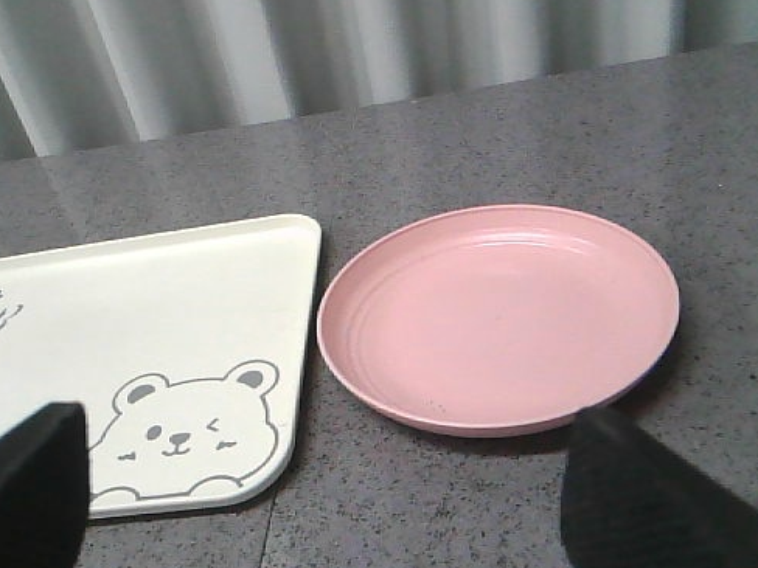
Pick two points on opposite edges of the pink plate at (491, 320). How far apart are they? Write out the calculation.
Physical size ≈ 18.9 cm
Opposite edges: (319, 320), (676, 320)
Apparent size = 676 − 319 = 357 px
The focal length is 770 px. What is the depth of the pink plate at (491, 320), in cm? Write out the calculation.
Distance from the camera = focal length × physical size ÷ apparent size = 770 × 18.9 ÷ 357 = 40.8 cm
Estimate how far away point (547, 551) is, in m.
0.329
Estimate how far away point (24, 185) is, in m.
0.787
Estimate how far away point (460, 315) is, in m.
0.457
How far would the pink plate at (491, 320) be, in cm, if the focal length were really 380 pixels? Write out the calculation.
Distance from the camera = focal length × physical size ÷ apparent size = 380 × 18.9 ÷ 357 = 20.1 cm
